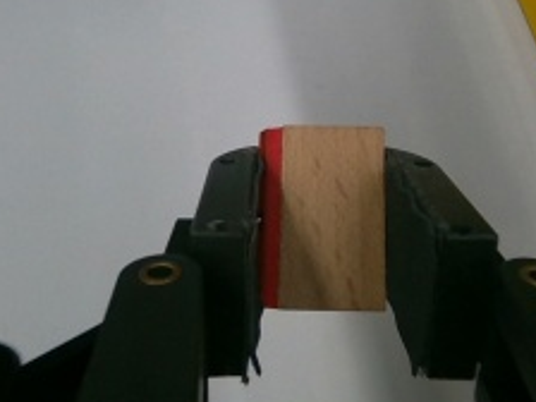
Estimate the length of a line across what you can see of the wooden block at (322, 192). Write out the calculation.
Actual span ≈ 2.8 cm
Opposite edges: (321, 127), (324, 309)
Span in the image = √((324 − 321)² + (309 − 127)²) = 182 px
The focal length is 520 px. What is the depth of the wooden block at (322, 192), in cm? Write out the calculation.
Depth = focal length × actual span ÷ span in the image = 520 × 2.8 ÷ 182 = 8.0 cm
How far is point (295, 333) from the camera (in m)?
0.208
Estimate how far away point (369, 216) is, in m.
0.082
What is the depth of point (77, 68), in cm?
24.9
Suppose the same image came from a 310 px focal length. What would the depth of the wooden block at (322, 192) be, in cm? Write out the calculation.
Depth = focal length × actual span ÷ span in the image = 310 × 2.8 ÷ 182 = 4.8 cm
